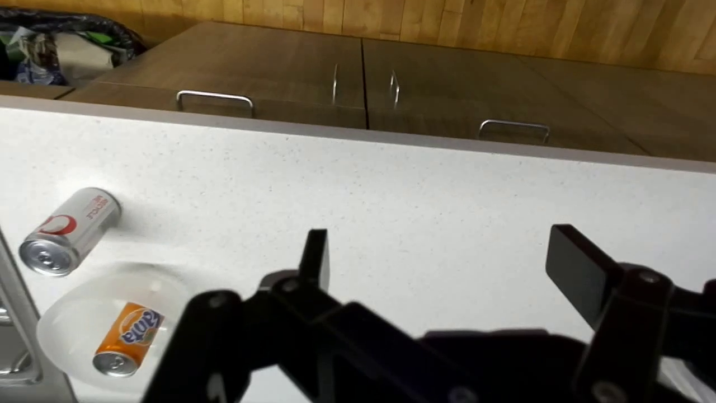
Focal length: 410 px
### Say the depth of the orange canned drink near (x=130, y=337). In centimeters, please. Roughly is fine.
It's 53 cm away.

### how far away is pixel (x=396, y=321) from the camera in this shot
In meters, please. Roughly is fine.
0.65 m from the camera.

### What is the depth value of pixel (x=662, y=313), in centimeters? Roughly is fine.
About 9 cm.

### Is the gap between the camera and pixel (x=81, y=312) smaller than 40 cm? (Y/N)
N

